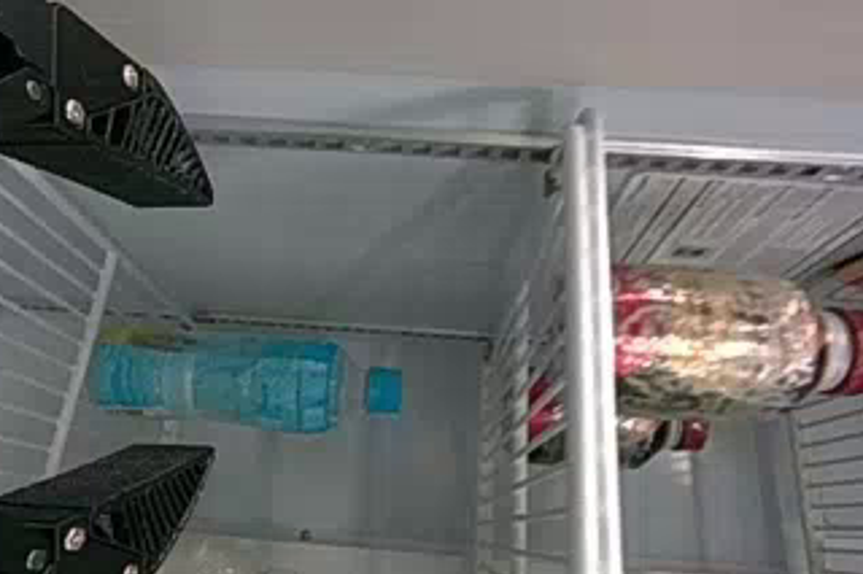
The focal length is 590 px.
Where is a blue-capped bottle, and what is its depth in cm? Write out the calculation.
Position in the image: (254, 381)
Edges: (93, 369), (399, 394)
Span in pixels = √((399 - 93)² + (394 - 369)²) = 307 px
Actual span ≈ 19.9 cm
Depth = focal length · actual span / span in pixels = 590 · 19.9 / 307 = 38.2 cm
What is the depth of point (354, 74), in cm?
24.2
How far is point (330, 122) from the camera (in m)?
0.271
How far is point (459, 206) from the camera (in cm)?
32.8
